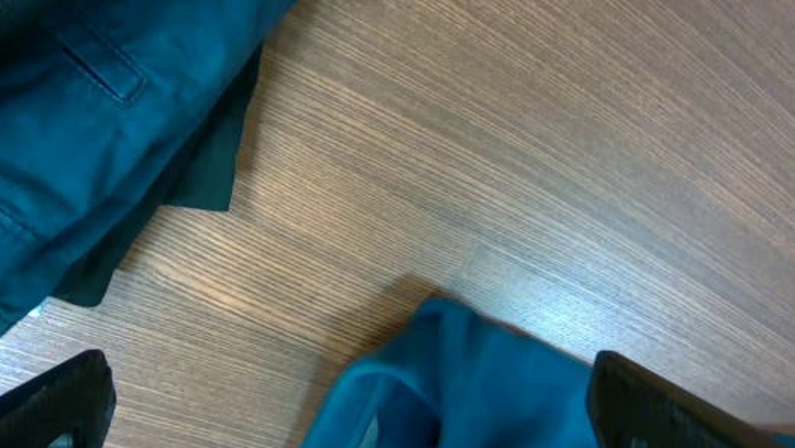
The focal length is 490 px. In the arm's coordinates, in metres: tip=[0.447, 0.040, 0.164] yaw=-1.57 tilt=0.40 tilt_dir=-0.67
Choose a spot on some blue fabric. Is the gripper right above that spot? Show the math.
Blue fabric: at (47, 154)
Spot straight below the gripper: (269, 216)
Gap right in the image ≈ -0.080 m
Gap up in the image ≈ 0.037 m
Image right, in the arm's axes = (cos(yaw), sin(yaw)) = (cos(-1.57), sin(-1.57)) = (0.001, -1.000)
Image up, in the arm's axes = (-sin(yaw), cos(yaw)) = (1.000, 0.001)
Move = gap right × image right + gap up × image up = -0.080 × (0.001, -1.000) + 0.037 × (1.000, 0.001) = (0.037, 0.080) m
Goal = tip + move = (0.447, 0.040) + (0.037, 0.080) = (0.484, 0.120) m
Length of the move = √(0.037² + 0.080²) = 0.088 m
Lined up (within 0.02 m)? 0.088 ≥ 0.02, so no
